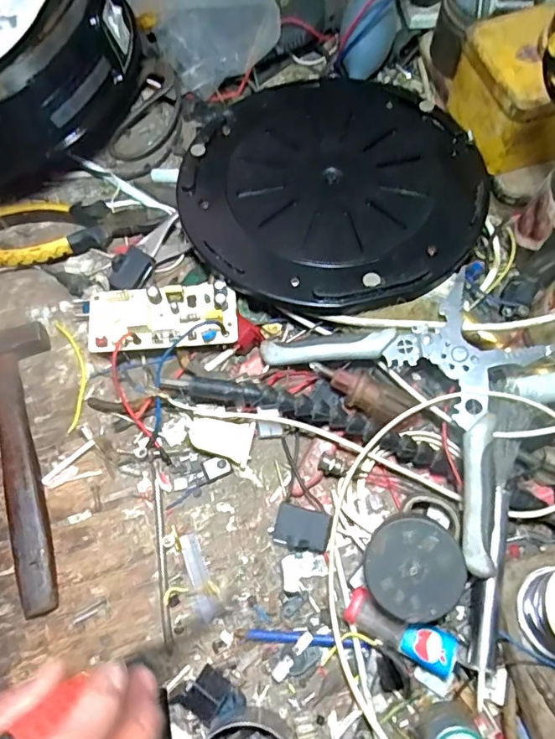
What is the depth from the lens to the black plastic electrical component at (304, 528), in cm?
35.7
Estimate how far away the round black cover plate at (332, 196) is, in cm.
42.7
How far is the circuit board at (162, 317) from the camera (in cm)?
39.2
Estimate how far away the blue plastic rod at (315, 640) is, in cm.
33.5
